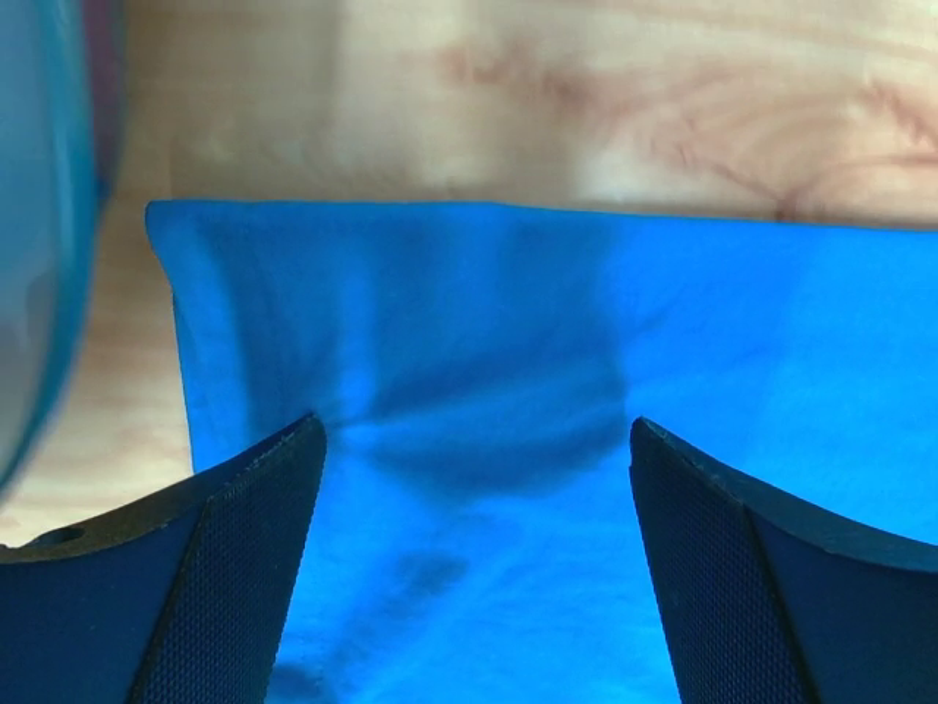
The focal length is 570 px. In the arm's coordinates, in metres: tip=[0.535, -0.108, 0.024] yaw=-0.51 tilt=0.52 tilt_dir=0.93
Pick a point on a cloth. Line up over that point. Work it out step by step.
Cloth: at (477, 351)
Going straight down, the gripper lands at: (473, 424)
Offset right in the picture: about 0.001 m
Offset up in the picture: about 0.021 m
Picture right, in the arm's axes = (cos(yaw), sin(yaw)) = (cos(-0.51), sin(-0.51)) = (0.873, -0.488)
Picture up, in the arm's axes = (-sin(yaw), cos(yaw)) = (0.488, 0.873)
Move = offset right * picture right + offset up * picture up = 0.001 * (0.873, -0.488) + 0.021 * (0.488, 0.873) = (0.011, 0.018) m
New position = tip + move = (0.535, -0.108) + (0.011, 0.018) = (0.546, -0.090) m
Length of the move = sqrt(0.011^2 + 0.018^2) = 0.021 m
Lined up before the move (within 0.02 m)? 0.021 >= 0.02, so no
